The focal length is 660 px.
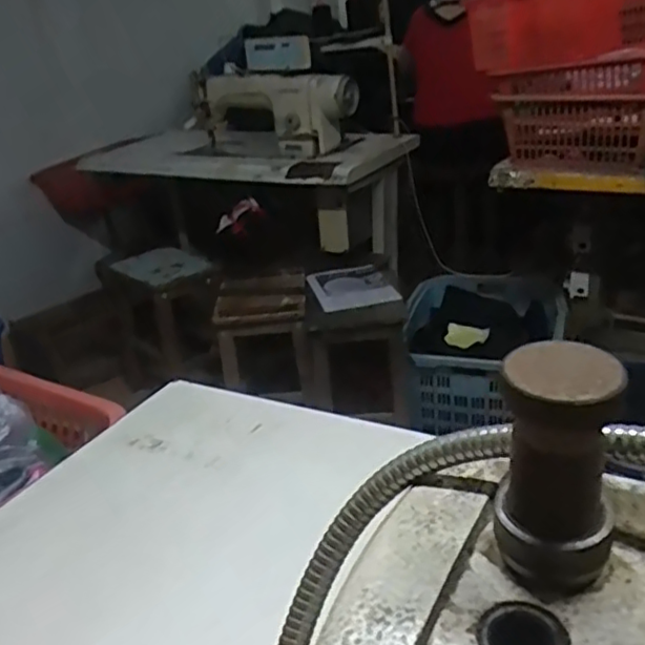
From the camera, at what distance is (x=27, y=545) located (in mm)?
452

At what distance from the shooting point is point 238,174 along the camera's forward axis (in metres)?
1.709

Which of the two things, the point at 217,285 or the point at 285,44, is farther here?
the point at 217,285

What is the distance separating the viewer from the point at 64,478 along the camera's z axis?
1.734 feet

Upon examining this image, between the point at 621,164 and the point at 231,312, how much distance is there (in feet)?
3.017

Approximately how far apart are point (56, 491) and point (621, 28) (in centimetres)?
120.1

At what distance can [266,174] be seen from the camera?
170.5cm

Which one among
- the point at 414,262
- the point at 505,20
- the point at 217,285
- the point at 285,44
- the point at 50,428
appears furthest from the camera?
the point at 414,262

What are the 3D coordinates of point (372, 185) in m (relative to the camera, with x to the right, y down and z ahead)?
(0.132, -0.363, 1.736)

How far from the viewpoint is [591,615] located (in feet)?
0.288

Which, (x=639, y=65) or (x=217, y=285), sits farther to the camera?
(x=217, y=285)

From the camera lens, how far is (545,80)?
130.4cm

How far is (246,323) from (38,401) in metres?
0.884

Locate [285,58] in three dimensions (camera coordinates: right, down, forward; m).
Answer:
(-0.094, -0.669, 1.662)

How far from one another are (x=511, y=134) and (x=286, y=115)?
0.583 meters

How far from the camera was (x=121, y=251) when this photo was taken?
8.579 ft

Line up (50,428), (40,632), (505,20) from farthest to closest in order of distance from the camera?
(505,20) → (50,428) → (40,632)

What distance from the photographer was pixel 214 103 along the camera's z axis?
1.748m

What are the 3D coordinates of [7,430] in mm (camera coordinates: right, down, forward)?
(-316, 108, 660)

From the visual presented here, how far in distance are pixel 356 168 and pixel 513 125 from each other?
1.299 feet

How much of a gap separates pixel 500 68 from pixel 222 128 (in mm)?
852

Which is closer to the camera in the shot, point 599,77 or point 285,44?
point 599,77

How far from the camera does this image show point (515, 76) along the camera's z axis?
1327 millimetres
